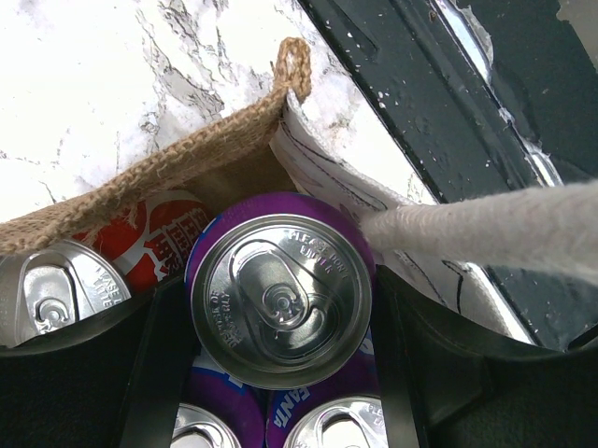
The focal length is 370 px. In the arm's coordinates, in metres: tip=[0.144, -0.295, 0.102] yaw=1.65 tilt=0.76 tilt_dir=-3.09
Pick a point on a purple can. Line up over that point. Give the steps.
Purple can: pixel (280, 285)
Where the gripper would land: (284, 274)
Offset right in the picture ≈ -0.001 m
Offset up in the picture ≈ 0.006 m, ignoring height (the point only appears below the landing spot because of the viewpoint)
Picture right, in the arm's axes = (cos(yaw), sin(yaw)) = (cos(1.65), sin(1.65)) = (-0.079, 0.997)
Picture up, in the arm's axes = (-sin(yaw), cos(yaw)) = (-0.997, -0.079)
Move = offset right × picture right + offset up × picture up = -0.001 × (-0.079, 0.997) + 0.006 × (-0.997, -0.079) = (-0.006, -0.001) m
Goal = tip + move = (0.144, -0.295) + (-0.006, -0.001) = (0.138, -0.296) m
Length of the move = √((-0.006)² + (-0.001)²) = 0.006 m
Lined up before moving (within 0.02 m)? 0.006 < 0.02, so yes
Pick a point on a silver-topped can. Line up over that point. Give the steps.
Silver-topped can: pixel (56, 289)
Where the gripper would land: (284, 274)
Offset right in the picture ≈ -0.072 m
Offset up in the picture ≈ 0.004 m
Picture right, in the arm's axes = (cos(yaw), sin(yaw)) = (cos(1.65), sin(1.65)) = (-0.079, 0.997)
Picture up, in the arm's axes = (-sin(yaw), cos(yaw)) = (-0.997, -0.079)
Move = offset right × picture right + offset up × picture up = -0.072 × (-0.079, 0.997) + 0.004 × (-0.997, -0.079) = (0.002, -0.072) m
Goal = tip + move = (0.144, -0.295) + (0.002, -0.072) = (0.146, -0.367) m
Length of the move = √(0.002² + (-0.072)²) = 0.072 m
Lined up before moving (within 0.02 m)? 0.072 ≥ 0.02, so no
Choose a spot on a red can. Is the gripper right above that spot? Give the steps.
Red can: pixel (154, 233)
Where the gripper would land: (284, 274)
Offset right in the picture ≈ -0.046 m
Offset up in the picture ≈ 0.020 m
Picture right, in the arm's axes = (cos(yaw), sin(yaw)) = (cos(1.65), sin(1.65)) = (-0.079, 0.997)
Picture up, in the arm's axes = (-sin(yaw), cos(yaw)) = (-0.997, -0.079)
Move = offset right × picture right + offset up × picture up = -0.046 × (-0.079, 0.997) + 0.020 × (-0.997, -0.079) = (-0.016, -0.047) m
Goal = tip + move = (0.144, -0.295) + (-0.016, -0.047) = (0.128, -0.342) m
Length of the move = √((-0.016)² + (-0.047)²) = 0.050 m
Lined up (within 0.02 m)? 0.050 ≥ 0.02, so no
